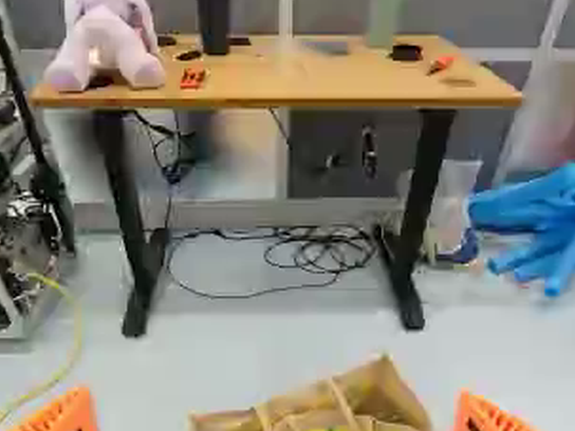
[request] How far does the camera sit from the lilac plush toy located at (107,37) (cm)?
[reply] 101.7 cm
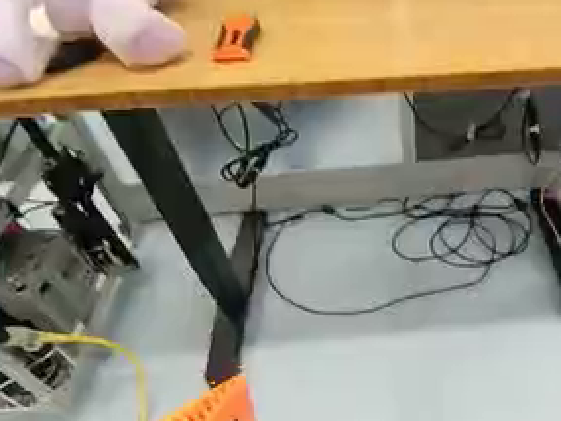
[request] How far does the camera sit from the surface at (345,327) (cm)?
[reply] 117.5 cm
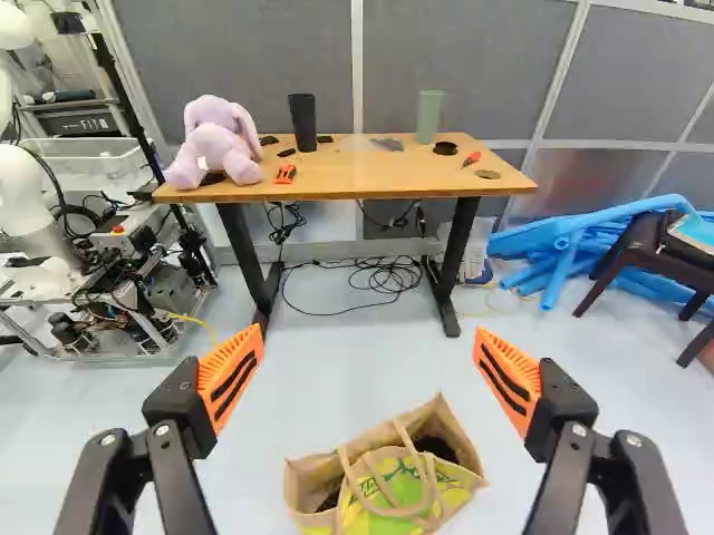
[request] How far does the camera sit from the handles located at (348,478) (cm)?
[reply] 56.7 cm
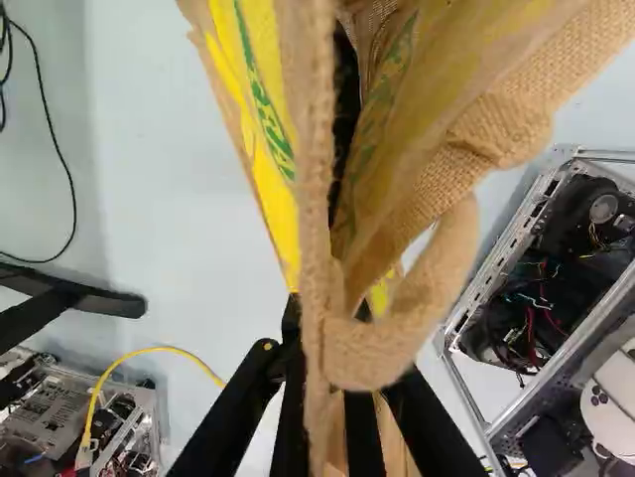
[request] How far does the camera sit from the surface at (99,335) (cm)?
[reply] 78.7 cm
